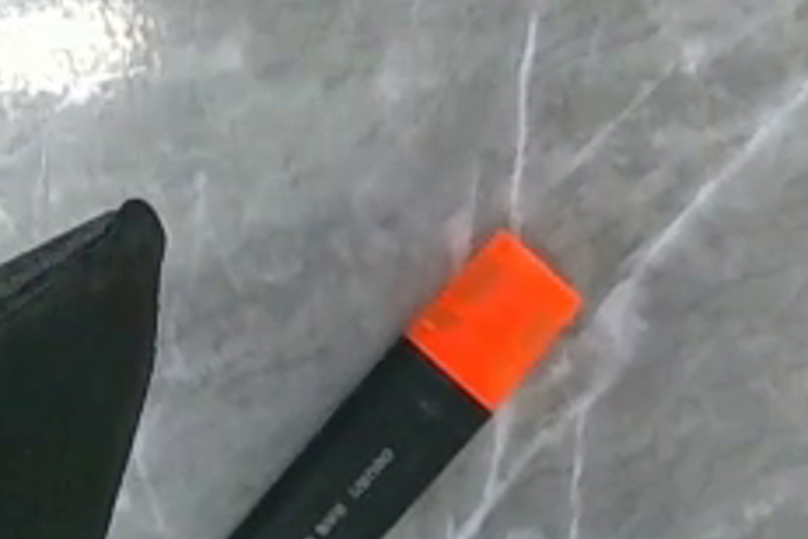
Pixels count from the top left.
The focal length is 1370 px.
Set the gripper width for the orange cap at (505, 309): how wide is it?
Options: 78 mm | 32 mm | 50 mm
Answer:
32 mm
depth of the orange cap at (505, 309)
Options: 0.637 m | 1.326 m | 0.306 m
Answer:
0.306 m
